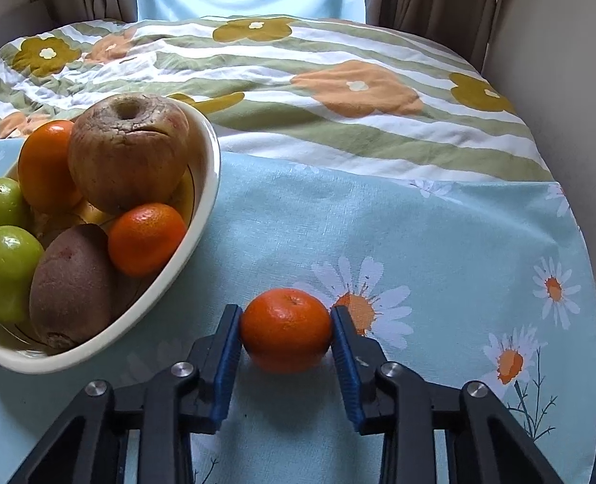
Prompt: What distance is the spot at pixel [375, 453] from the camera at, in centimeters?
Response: 10.1cm

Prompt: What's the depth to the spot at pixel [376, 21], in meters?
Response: 0.952m

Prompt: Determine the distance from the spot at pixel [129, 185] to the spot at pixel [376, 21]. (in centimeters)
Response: 130.3cm

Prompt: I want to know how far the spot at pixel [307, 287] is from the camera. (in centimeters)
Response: 14.3cm

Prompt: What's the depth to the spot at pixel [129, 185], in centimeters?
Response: 11.5cm

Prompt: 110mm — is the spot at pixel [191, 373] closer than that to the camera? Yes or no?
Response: yes

